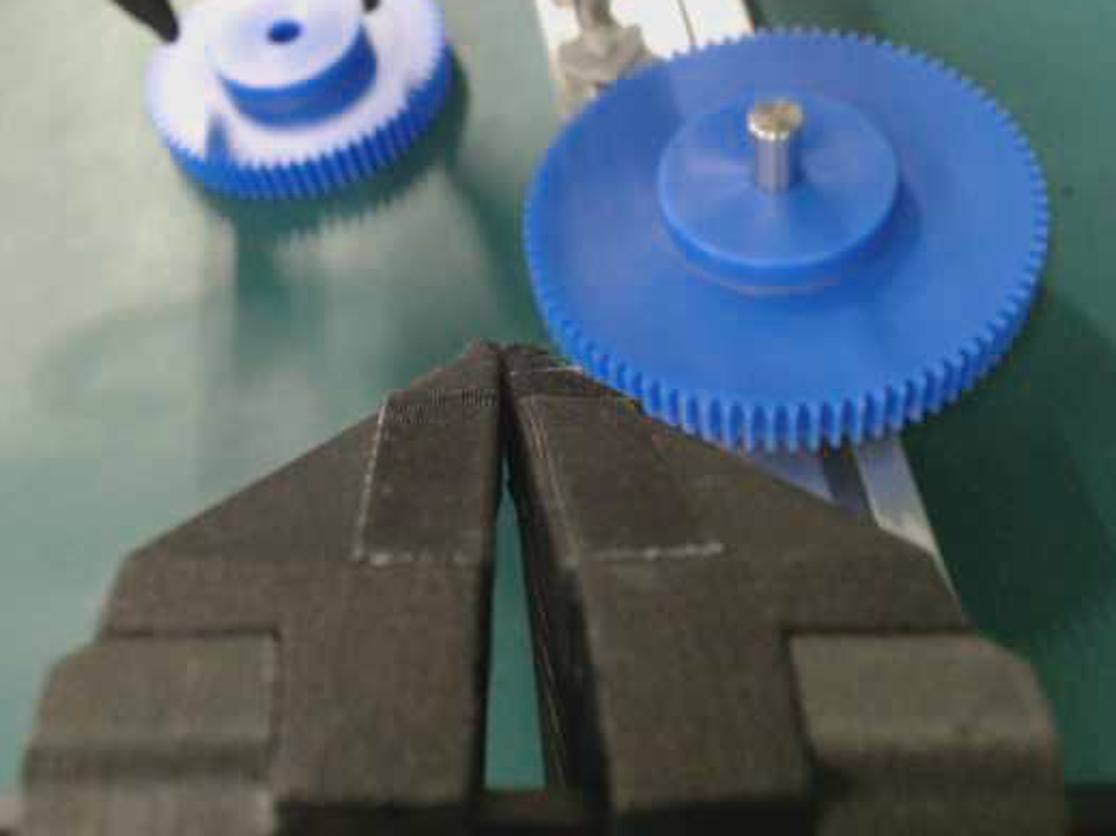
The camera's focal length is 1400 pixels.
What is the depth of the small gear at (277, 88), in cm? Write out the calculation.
Physical span: about 10.8 cm
Opposite edges: (165, 145), (438, 9)
Span in the image = sqrt((438 - 165)^2 + (145 - 9)^2) = 305 px
Distance = focal length * physical span / span in the image = 1400 * 10.8 / 305 = 49.6 cm
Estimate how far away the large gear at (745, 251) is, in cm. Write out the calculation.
Physical span: about 12.8 cm
Opposite edges: (539, 299), (1041, 183)
Span in the image = sqrt((1041 - 539)^2 + (299 - 183)^2) = 515 px
Distance = focal length * physical span / span in the image = 1400 * 12.8 / 515 = 34.8 cm
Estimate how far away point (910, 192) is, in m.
0.35
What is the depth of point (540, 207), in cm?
37.5
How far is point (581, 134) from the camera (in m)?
0.39
